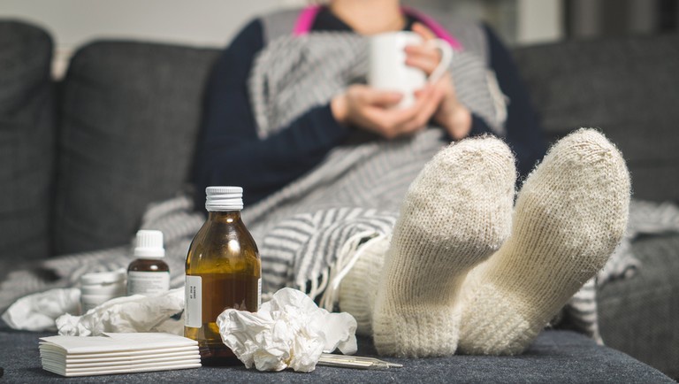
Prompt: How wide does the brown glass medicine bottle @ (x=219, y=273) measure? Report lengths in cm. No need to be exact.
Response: Approximately 6 centimetres.

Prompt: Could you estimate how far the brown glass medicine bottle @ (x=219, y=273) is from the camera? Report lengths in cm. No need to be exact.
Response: The brown glass medicine bottle @ (x=219, y=273) sits about 91 centimetres away.

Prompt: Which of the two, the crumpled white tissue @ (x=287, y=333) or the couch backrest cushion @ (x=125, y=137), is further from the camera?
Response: I'd go with the couch backrest cushion.

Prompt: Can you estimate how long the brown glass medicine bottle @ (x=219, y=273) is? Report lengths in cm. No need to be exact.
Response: I'd guess 15 centimetres.

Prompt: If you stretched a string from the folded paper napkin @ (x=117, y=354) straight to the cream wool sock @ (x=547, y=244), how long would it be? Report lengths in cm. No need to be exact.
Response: Close to 38 centimetres.

